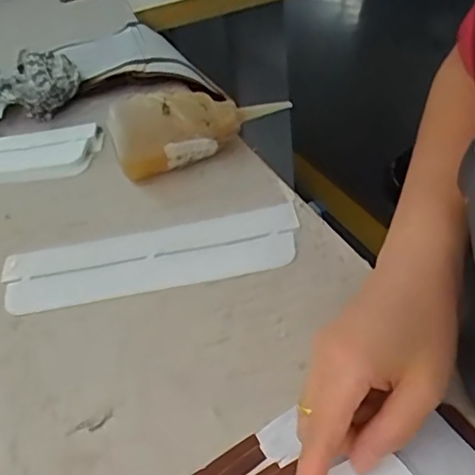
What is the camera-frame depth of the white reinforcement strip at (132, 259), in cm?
43.3
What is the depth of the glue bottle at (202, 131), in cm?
50.7
